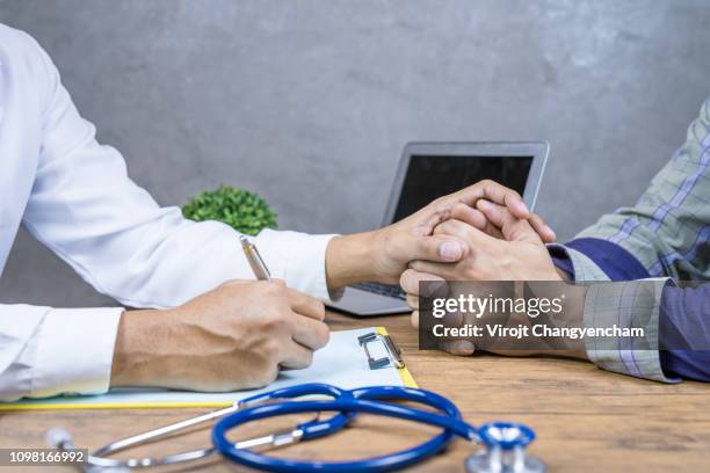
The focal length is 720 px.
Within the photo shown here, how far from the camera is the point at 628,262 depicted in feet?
3.88

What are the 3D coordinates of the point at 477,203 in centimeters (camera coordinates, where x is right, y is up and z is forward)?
(19, 5, 113)

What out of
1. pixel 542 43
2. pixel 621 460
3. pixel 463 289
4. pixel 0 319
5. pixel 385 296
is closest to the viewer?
pixel 621 460

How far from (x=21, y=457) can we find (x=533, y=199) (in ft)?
3.29

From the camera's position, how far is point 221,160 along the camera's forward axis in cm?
213

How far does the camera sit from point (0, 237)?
3.46 ft

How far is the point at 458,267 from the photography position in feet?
3.40

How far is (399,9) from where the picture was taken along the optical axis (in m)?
2.09

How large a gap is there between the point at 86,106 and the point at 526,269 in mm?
1580

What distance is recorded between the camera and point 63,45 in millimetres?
2084

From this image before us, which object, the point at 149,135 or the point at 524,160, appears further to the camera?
the point at 149,135

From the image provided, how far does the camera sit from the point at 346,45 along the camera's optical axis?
2.10 m

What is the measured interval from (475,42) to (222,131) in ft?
2.59

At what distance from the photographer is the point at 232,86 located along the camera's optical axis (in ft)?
6.93

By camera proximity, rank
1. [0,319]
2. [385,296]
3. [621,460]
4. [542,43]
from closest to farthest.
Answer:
[621,460] < [0,319] < [385,296] < [542,43]

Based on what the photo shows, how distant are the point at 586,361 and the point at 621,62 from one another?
150 cm

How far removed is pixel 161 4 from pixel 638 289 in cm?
170

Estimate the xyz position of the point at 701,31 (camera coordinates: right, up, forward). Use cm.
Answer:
(101, 60, 210)

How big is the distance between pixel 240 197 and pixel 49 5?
104 cm

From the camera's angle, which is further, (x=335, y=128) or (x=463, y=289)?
(x=335, y=128)

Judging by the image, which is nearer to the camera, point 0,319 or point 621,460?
point 621,460

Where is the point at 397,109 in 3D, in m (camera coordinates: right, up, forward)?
(0.13, 0.38, 2.12)

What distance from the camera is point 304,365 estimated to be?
30.6 inches
